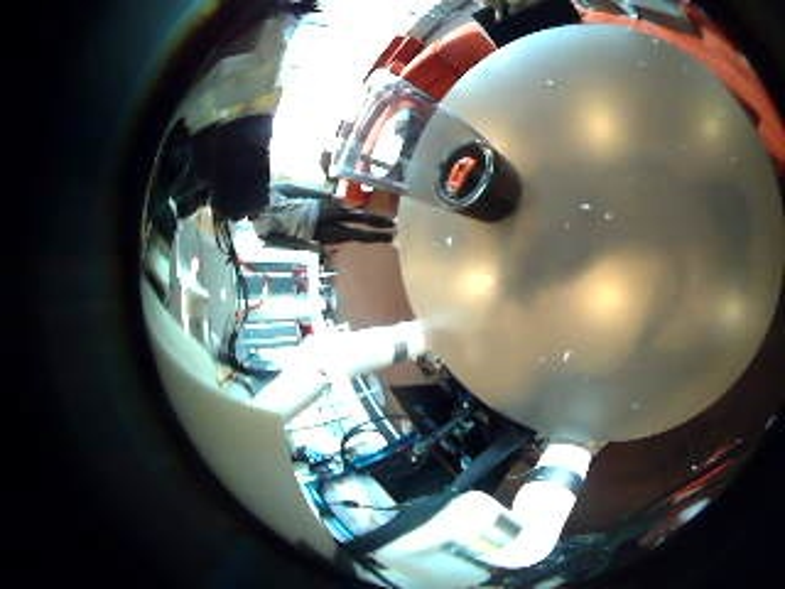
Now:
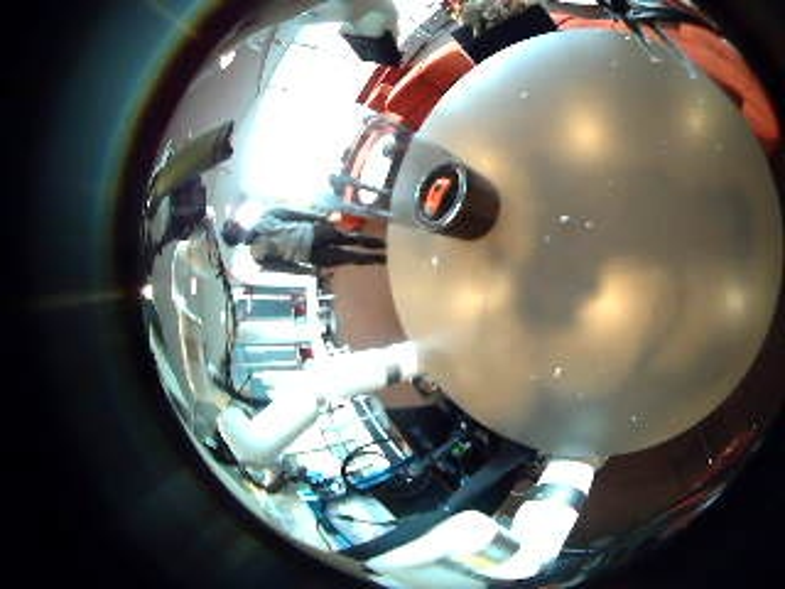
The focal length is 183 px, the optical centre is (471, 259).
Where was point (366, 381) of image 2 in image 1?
[374, 358]
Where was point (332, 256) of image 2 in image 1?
[336, 233]
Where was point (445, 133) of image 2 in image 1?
[467, 112]
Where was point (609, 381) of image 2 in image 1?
[613, 368]
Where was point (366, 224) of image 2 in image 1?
[372, 202]
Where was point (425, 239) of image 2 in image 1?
[443, 218]
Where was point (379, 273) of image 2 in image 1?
[382, 253]
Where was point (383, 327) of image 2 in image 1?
[382, 307]
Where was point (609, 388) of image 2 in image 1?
[612, 375]
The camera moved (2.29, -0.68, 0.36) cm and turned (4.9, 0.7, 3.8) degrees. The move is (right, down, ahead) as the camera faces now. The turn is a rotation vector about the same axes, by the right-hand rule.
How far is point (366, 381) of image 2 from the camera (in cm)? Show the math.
In image 1: (374, 358)
Lens distortion: too large to triangulate
Depth ≈ 32.0 cm
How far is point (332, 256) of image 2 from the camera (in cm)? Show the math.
In image 1: (336, 233)
Lens distortion: too large to triangulate
Depth ≈ 132.6 cm
